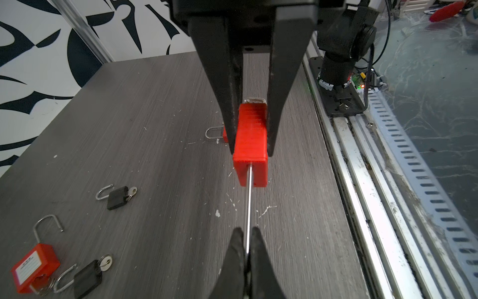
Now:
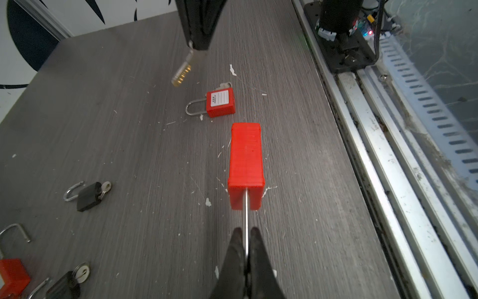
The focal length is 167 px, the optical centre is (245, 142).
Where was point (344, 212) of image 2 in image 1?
[331, 233]
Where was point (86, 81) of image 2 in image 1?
[122, 100]
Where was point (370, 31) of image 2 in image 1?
[362, 85]
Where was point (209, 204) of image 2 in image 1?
[218, 215]
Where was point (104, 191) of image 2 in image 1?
[131, 195]
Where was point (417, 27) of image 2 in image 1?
[400, 87]
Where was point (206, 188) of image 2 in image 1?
[217, 202]
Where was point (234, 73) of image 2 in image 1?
hidden
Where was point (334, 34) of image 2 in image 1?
[332, 85]
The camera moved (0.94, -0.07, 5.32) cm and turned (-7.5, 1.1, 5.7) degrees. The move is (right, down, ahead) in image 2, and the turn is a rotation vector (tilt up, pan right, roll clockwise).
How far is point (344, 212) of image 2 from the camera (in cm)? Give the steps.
Match in image 1: (331, 233)
Lens distortion: small, but non-square pixels can throw off triangulation
Estimated depth ~ 19.4 cm
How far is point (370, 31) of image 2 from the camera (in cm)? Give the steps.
Match in image 1: (362, 85)
Lens distortion: small, but non-square pixels can throw off triangulation
Estimated depth ~ 31.0 cm
